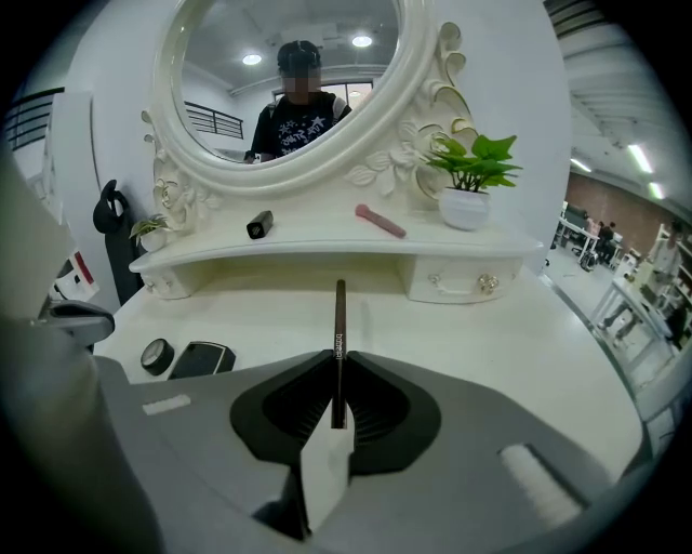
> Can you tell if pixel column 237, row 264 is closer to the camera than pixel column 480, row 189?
no
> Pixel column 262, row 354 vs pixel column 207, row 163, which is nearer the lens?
pixel column 262, row 354
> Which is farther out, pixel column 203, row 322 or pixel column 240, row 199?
pixel column 240, row 199
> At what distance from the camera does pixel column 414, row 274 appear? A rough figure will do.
18 cm
